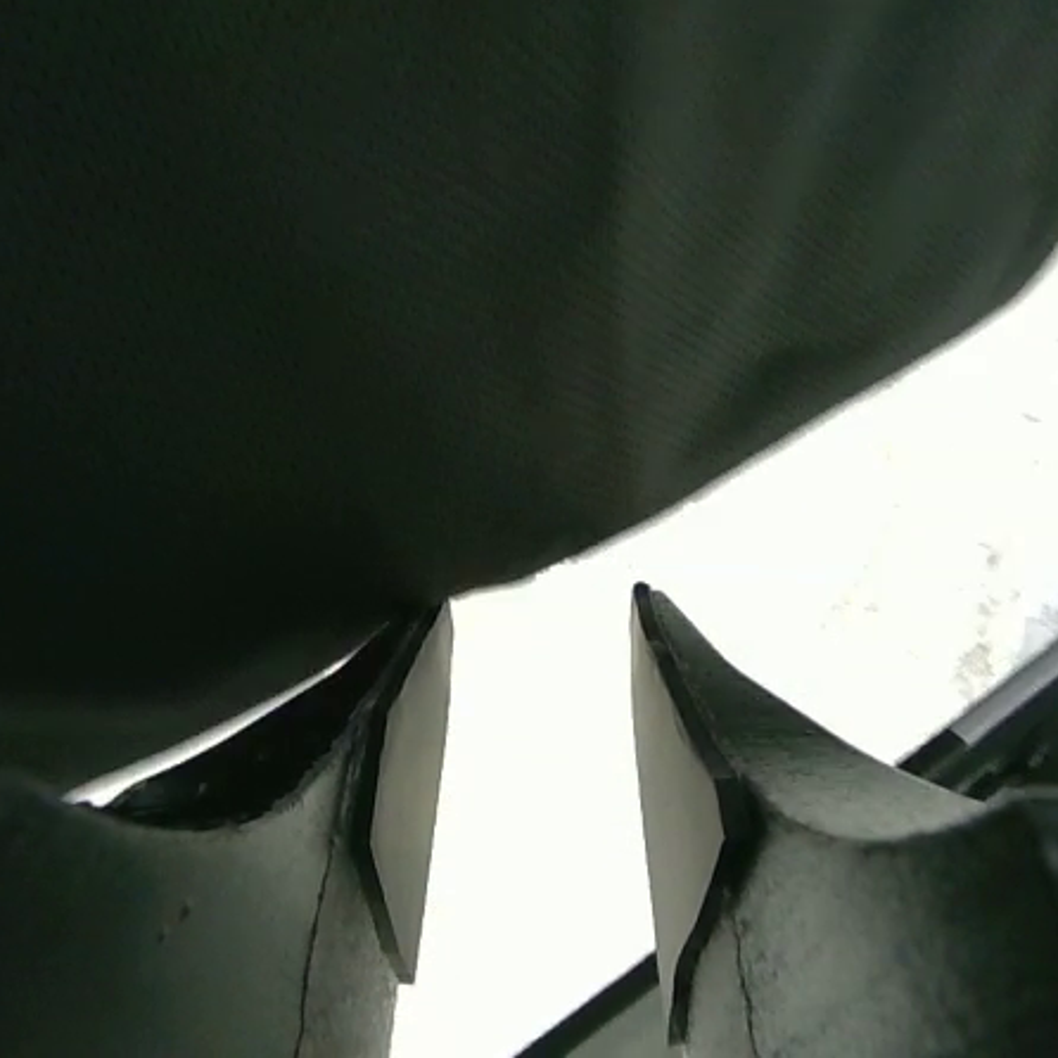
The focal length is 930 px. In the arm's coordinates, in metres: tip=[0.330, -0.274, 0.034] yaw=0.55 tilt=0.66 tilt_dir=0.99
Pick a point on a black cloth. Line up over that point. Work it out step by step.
Black cloth: pixel (390, 255)
Spot straight below the gripper: (501, 577)
Offset right in the picture: about -0.017 m
Offset up in the picture: about 0.062 m
Picture right, in the arm's axes = (cos(yaw), sin(yaw)) = (cos(0.55), sin(0.55)) = (0.853, 0.523)
Picture up, in the arm's axes = (-sin(yaw), cos(yaw)) = (-0.523, 0.853)
Move = offset right * picture right + offset up * picture up = -0.017 * (0.853, 0.523) + 0.062 * (-0.523, 0.853) = (-0.047, 0.044) m
Target = tip + move = (0.330, -0.274) + (-0.047, 0.044) = (0.283, -0.230) m
Distance to move = sqrt((-0.047)^2 + 0.044^2) = 0.064 m
Lined up before moving (within 0.02 m)? 0.064 >= 0.02, so no
